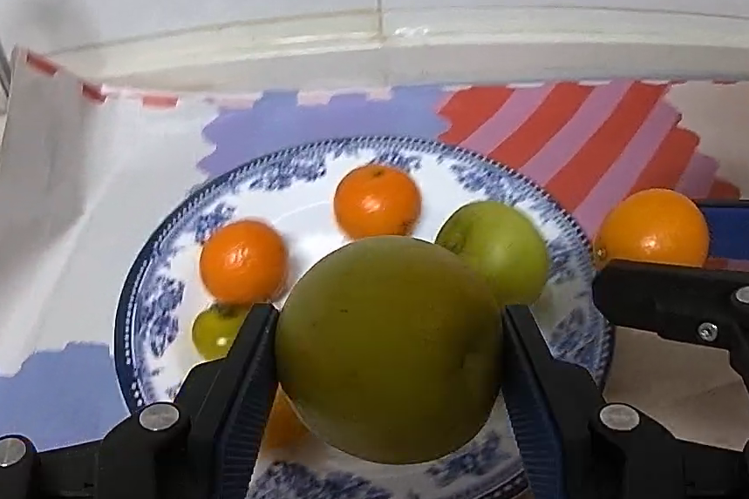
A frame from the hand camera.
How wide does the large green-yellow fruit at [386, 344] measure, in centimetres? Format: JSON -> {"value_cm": 4.4}
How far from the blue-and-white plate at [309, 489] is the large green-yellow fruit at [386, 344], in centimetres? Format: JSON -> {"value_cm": 10.8}
